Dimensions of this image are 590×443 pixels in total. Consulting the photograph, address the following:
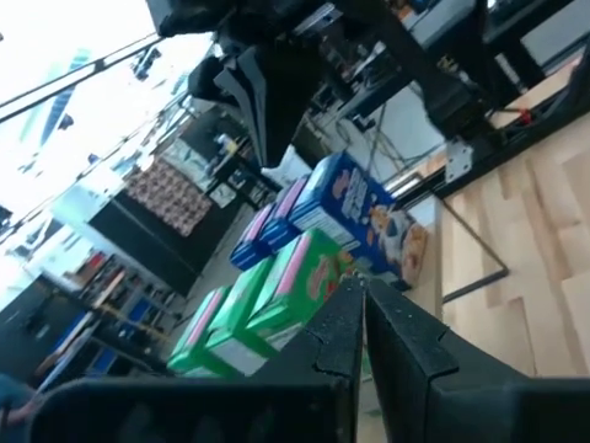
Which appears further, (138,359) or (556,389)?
(138,359)

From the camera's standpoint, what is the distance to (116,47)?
3.835 meters

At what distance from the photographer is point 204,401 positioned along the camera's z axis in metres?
0.036

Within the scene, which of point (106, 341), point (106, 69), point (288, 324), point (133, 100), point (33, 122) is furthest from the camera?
point (133, 100)

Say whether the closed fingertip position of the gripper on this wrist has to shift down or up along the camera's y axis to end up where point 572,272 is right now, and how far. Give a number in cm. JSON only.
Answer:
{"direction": "down", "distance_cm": 3.3}

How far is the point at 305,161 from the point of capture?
14.910 feet

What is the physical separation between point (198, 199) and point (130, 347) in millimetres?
3181

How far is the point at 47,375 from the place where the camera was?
116.35 inches

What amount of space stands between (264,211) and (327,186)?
13.3 centimetres

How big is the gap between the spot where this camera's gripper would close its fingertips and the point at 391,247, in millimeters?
239

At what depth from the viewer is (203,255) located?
233.01 inches

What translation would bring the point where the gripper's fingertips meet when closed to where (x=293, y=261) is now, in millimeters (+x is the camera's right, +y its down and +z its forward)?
(-20, 5, 145)

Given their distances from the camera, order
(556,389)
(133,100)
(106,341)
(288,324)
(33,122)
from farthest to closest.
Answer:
(133,100)
(33,122)
(106,341)
(288,324)
(556,389)

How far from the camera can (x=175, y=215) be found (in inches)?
232.19

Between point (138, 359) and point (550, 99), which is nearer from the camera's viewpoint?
point (550, 99)

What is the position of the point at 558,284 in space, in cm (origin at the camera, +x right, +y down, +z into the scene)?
(27.8, 6.7, 39.6)

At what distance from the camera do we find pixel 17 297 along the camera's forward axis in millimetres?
2994

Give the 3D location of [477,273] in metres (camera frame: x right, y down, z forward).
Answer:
(0.239, 0.068, 0.503)

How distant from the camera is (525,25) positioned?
82.6 cm

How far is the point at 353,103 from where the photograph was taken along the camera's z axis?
1.147 meters

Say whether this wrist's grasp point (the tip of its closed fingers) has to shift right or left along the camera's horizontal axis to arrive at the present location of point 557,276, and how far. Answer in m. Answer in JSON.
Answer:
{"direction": "right", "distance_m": 0.264}

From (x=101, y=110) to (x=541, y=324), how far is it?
5.809 metres

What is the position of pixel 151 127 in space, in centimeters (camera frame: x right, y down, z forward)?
(-192.5, -127.3, 555.5)

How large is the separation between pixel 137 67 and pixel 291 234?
223.11 inches

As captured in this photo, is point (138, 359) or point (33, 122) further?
point (33, 122)

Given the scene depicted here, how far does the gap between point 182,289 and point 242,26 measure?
223.54 inches

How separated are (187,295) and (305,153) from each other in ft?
8.638
